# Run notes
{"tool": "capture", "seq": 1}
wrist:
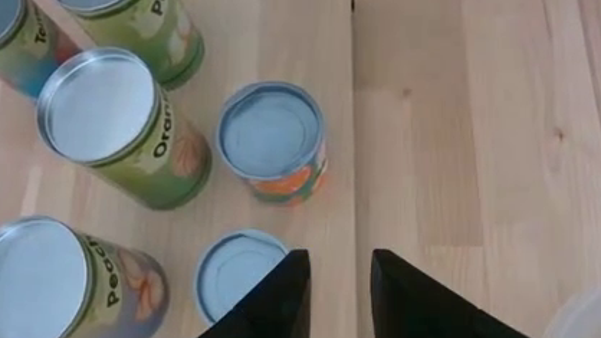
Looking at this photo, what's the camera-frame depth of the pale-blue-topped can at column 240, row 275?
Approximately 28 centimeters.
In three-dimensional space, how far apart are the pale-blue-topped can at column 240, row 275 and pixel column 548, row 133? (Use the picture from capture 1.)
26 centimeters
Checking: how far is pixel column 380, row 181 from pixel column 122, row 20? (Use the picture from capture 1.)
I'd say 21 centimeters.
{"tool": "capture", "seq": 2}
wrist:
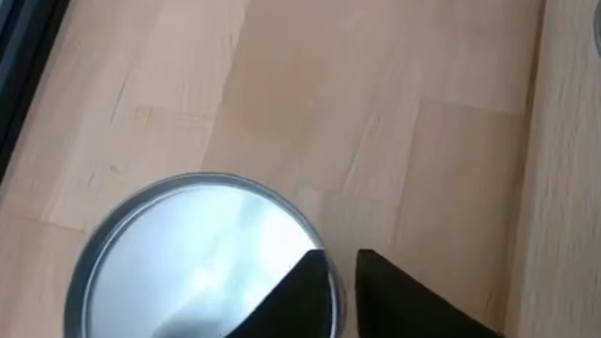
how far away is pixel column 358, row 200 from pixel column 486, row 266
It comes to 6 centimeters.
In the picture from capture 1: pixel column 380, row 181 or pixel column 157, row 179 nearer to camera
pixel column 157, row 179
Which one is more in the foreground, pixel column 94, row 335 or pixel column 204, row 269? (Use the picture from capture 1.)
Should be pixel column 94, row 335.
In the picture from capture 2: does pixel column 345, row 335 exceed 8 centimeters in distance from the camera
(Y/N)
Y
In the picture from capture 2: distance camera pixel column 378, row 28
Approximately 22 centimeters.
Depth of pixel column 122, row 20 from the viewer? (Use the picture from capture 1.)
Looks like 28 centimeters.
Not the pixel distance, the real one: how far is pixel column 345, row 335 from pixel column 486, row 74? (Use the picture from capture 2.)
Looks like 13 centimeters.
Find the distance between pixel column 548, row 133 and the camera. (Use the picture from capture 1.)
It's about 36 centimeters away.
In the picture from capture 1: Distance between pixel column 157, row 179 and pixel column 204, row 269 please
6 centimeters
